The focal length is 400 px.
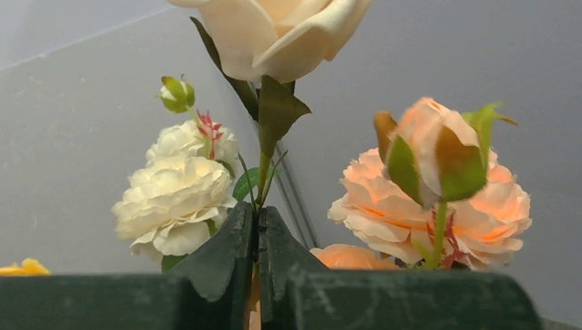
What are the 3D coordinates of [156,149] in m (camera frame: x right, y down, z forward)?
(-0.105, -0.012, 0.300)

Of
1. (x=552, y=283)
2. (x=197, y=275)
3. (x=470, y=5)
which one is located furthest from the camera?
(x=552, y=283)

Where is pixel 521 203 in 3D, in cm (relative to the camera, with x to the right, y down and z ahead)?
(8.4, 1.4, 15.0)

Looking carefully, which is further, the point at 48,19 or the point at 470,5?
the point at 48,19

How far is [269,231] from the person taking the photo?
111 mm

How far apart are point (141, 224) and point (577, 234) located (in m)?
0.538

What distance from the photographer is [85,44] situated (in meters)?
0.560

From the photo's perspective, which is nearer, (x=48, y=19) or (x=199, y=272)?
(x=199, y=272)

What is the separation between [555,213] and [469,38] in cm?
24.7

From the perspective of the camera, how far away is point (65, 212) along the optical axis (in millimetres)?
544

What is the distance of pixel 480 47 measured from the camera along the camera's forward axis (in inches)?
19.00

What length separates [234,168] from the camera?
0.322 m

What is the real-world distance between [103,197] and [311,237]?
0.461 metres

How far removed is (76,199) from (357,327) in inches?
24.21

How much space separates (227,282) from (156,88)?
2.040 feet

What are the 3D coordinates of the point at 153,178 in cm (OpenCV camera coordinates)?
(-8.0, 0.8, 22.4)

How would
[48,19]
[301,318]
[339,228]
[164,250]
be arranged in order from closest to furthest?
1. [301,318]
2. [164,250]
3. [48,19]
4. [339,228]

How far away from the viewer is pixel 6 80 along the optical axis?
0.493 metres

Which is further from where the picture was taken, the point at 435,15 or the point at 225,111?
the point at 225,111

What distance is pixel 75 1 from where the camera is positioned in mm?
549

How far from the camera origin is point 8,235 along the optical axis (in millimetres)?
495

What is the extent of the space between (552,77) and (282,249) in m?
0.471

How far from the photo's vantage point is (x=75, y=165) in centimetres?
55.4
